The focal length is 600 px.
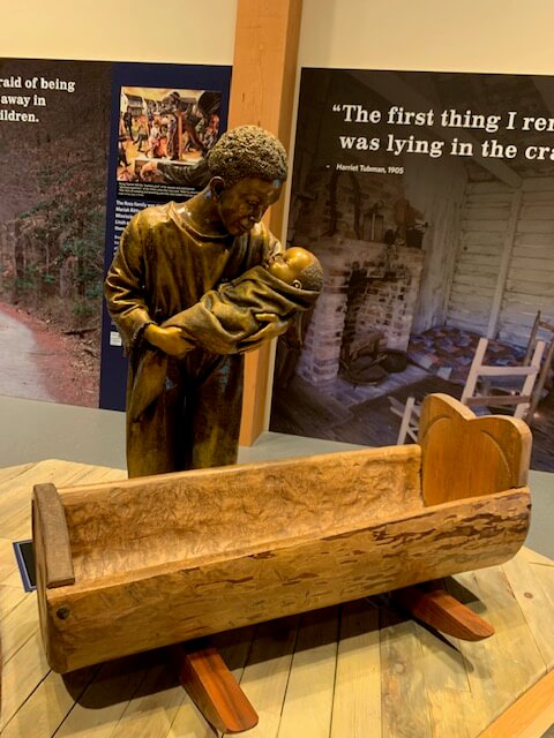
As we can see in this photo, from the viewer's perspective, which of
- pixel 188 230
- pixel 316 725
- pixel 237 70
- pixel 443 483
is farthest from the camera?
pixel 237 70

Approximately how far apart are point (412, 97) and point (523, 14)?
578 millimetres

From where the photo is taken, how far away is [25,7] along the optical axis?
305 centimetres

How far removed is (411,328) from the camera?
3.06 m

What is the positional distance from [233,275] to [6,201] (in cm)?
227

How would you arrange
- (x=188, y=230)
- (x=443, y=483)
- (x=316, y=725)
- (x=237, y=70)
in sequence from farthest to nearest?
(x=237, y=70) → (x=443, y=483) → (x=188, y=230) → (x=316, y=725)

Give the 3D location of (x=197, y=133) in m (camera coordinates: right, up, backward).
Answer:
(-0.39, 1.17, -2.96)

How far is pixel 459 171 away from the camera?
2.84 meters

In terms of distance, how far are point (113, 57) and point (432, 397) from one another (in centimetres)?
241

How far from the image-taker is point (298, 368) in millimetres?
3209

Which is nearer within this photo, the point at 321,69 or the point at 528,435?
the point at 528,435

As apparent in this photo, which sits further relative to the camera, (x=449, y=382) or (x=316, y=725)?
(x=449, y=382)

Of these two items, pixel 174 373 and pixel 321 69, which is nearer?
pixel 174 373

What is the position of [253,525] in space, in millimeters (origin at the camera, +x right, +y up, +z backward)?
(-68, -448, -1707)

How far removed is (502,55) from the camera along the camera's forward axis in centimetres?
272

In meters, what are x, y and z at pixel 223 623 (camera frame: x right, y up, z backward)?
(-0.11, -0.53, -1.24)

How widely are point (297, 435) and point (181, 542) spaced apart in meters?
1.73

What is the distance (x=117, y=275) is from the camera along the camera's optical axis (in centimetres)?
151

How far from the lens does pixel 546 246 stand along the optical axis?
285 cm

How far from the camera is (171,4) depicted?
291 centimetres

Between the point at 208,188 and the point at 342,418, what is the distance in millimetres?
1982

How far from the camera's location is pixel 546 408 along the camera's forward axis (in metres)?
3.02

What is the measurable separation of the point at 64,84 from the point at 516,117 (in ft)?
7.33
